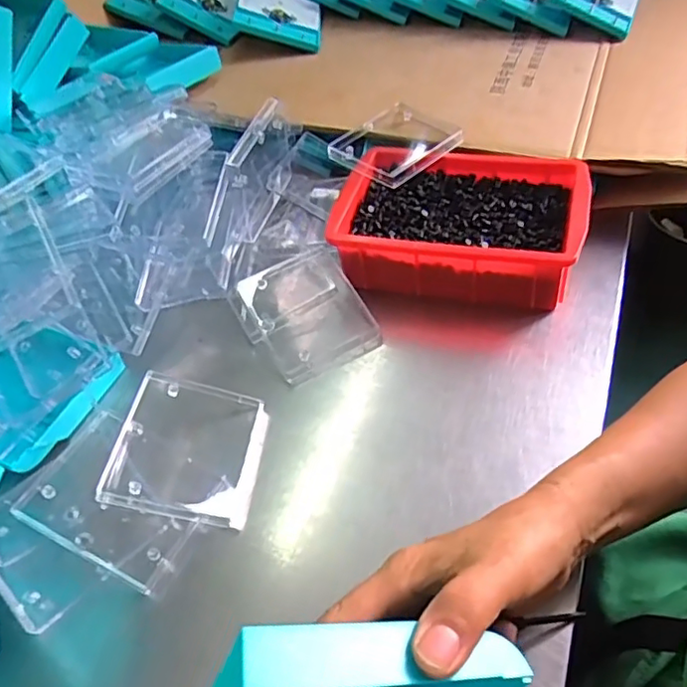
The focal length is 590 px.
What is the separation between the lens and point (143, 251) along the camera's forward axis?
52.6 centimetres

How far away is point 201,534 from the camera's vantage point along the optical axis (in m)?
0.39

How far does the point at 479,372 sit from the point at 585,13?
1.593ft

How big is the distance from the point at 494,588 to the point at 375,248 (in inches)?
11.93

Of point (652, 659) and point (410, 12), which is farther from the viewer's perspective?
point (410, 12)

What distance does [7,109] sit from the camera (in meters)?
0.56

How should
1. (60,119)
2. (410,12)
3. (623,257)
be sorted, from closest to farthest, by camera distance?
(623,257) → (60,119) → (410,12)

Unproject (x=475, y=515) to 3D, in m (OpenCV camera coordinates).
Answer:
(0.085, 0.110, 0.368)

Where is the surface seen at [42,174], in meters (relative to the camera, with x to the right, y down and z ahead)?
(-0.247, -0.139, 0.521)

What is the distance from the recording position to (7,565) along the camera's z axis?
0.40 m

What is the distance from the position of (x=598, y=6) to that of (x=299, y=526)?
0.66 m

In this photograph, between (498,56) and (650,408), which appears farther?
(498,56)

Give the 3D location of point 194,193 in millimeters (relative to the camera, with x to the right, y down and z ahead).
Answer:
(-137, -139, 570)

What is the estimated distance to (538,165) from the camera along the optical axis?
511 millimetres

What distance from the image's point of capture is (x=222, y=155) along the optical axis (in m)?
0.55

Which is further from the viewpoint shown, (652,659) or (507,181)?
(507,181)

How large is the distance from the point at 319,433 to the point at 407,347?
0.11m

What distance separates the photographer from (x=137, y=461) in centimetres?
41.7

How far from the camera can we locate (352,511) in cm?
38.4

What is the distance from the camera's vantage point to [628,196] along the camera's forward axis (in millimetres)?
513

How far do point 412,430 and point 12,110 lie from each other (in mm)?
458

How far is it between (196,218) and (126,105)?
0.12 meters

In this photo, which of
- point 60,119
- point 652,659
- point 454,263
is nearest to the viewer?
point 652,659
